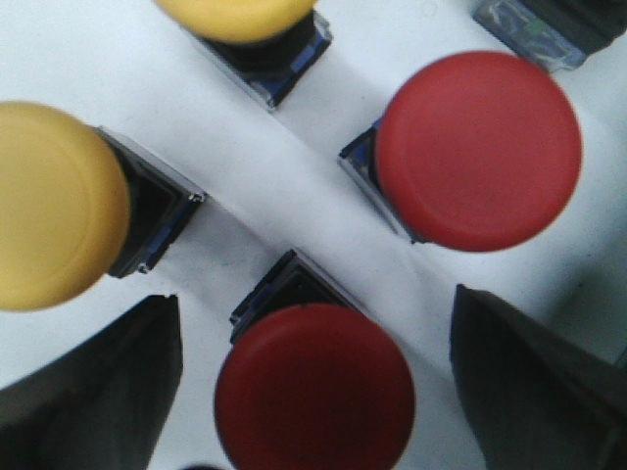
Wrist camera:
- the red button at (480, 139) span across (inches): 1.5
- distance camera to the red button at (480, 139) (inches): 3.5
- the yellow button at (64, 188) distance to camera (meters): 0.084
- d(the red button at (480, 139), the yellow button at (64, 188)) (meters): 0.075
